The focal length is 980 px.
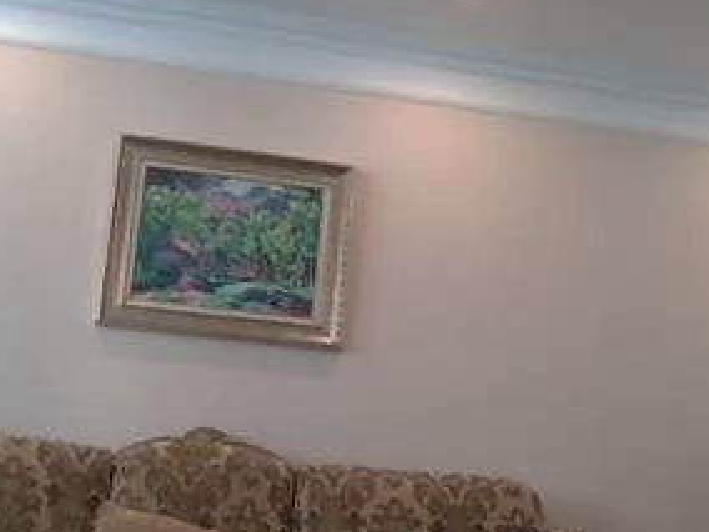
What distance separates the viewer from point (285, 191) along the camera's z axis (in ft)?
11.23

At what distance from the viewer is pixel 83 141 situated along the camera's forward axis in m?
3.36

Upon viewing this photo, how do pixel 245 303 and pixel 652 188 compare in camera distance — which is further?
pixel 652 188

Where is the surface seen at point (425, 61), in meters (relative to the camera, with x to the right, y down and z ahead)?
(0.256, -0.735, 3.691)

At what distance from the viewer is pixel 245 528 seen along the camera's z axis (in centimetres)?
275.0

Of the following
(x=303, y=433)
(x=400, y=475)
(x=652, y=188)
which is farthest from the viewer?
(x=652, y=188)

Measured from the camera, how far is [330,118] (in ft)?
11.69

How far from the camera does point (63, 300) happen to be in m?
3.18

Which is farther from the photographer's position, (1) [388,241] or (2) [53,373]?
(1) [388,241]

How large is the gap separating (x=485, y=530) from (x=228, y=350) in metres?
1.03

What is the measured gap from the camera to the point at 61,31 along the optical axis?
3.46m

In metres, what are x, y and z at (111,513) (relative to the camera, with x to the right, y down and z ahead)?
(-0.686, 0.694, 2.672)

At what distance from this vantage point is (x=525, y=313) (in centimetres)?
346.2

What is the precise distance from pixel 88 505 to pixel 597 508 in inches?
66.81

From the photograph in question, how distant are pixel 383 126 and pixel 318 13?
45.0cm

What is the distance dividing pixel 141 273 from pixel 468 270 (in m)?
1.13

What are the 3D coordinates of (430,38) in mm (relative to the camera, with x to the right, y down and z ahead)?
(273, -813, 3685)

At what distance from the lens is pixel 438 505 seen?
112.47 inches

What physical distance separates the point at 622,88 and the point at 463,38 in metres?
0.65

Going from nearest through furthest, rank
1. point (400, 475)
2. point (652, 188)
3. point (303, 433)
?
point (400, 475) → point (303, 433) → point (652, 188)

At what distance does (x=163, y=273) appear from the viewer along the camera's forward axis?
10.699 feet

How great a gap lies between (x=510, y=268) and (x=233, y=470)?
127.5 cm
